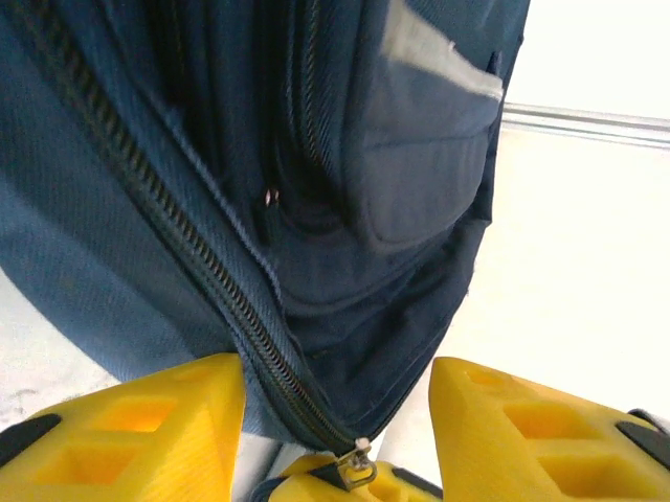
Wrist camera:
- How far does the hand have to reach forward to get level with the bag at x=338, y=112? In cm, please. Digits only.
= 1.4
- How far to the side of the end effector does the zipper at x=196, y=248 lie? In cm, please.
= left 2.5
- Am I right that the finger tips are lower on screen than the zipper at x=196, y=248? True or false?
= true
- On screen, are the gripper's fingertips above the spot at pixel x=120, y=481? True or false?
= true
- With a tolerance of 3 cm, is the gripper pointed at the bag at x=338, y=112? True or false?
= false
